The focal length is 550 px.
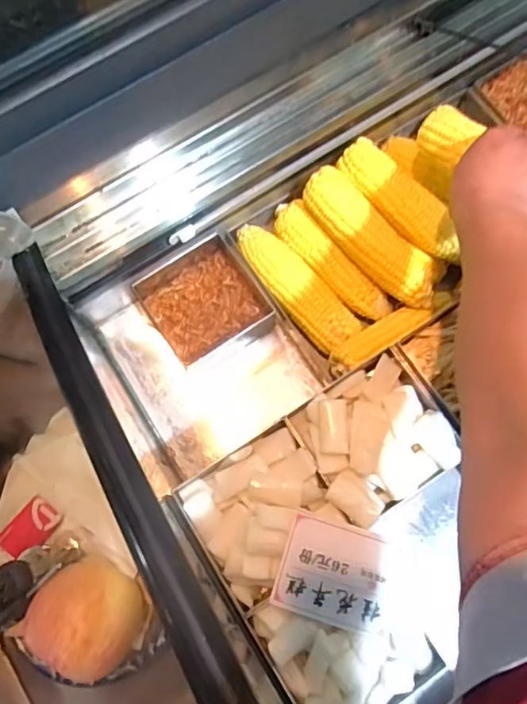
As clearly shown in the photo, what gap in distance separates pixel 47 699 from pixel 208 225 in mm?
492

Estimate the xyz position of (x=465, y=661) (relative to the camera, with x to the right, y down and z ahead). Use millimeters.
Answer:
(77, 117, 207)

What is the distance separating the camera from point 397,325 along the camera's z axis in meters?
0.601

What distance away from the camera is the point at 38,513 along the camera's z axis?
1.467 feet

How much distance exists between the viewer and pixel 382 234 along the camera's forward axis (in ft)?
1.961

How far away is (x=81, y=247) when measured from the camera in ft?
1.874

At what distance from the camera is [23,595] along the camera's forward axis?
1.388 ft

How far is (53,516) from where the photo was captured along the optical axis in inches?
17.66

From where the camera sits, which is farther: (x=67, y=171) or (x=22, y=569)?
(x=67, y=171)

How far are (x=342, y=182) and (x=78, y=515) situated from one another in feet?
1.421

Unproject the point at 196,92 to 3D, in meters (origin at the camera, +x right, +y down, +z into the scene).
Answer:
(-0.067, -0.258, 0.544)

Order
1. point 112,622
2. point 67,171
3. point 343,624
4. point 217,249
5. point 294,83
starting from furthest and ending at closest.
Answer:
point 217,249 > point 294,83 > point 67,171 > point 343,624 > point 112,622

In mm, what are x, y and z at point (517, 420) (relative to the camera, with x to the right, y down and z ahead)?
(119, 32, 256)

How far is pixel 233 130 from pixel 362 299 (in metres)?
0.236

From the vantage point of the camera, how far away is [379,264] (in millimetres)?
596

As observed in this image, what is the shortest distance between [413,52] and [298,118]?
15.5 centimetres

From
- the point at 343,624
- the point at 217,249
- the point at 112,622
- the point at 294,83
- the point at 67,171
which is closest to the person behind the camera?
the point at 112,622

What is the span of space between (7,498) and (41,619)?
0.100 metres

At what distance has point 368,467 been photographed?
47.8 cm

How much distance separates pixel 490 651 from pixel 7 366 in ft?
1.423

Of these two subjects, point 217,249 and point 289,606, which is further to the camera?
point 217,249

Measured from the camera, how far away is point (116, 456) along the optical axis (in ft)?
1.181

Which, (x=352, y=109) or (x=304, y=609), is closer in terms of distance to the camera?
(x=304, y=609)
